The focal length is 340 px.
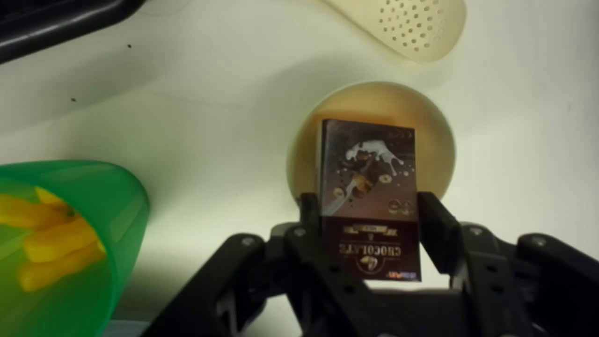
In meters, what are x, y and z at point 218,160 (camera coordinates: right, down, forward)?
(-0.046, -0.005, 0.193)

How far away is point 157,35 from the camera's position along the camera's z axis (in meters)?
0.173

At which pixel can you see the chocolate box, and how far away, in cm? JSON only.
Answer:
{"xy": [369, 173], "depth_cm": 15.0}

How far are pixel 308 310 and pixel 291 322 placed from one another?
0.443ft

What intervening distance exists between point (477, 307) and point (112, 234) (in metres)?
0.120

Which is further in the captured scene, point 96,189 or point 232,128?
point 232,128

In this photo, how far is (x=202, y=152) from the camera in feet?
0.626

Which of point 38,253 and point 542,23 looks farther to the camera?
point 542,23

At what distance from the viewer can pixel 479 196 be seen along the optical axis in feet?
0.714

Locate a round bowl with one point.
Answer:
(388, 100)

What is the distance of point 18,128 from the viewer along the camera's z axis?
17.8 centimetres

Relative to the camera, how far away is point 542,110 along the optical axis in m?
0.207

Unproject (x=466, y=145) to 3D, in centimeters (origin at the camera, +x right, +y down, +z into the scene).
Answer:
(10.1, -1.4, 20.7)

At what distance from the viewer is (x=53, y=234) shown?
0.510 feet

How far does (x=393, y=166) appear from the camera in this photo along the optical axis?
0.152 metres

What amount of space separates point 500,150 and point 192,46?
189mm

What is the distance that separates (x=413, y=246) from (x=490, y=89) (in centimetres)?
11.4

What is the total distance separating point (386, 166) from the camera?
0.496 feet

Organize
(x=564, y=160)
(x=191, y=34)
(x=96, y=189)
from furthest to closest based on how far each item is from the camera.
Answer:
(x=564, y=160) → (x=191, y=34) → (x=96, y=189)
